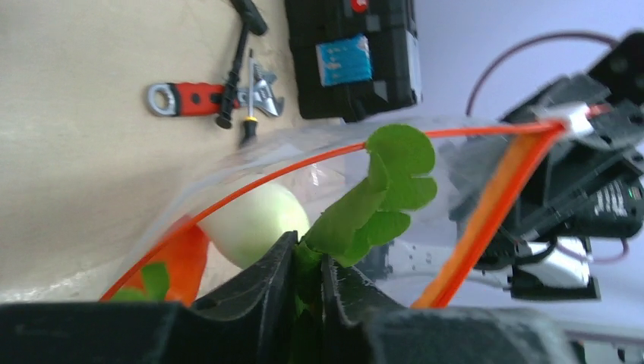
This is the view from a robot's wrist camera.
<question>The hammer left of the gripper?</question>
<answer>Yep</answer>
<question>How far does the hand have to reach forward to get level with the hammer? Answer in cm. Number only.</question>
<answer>39.5</answer>
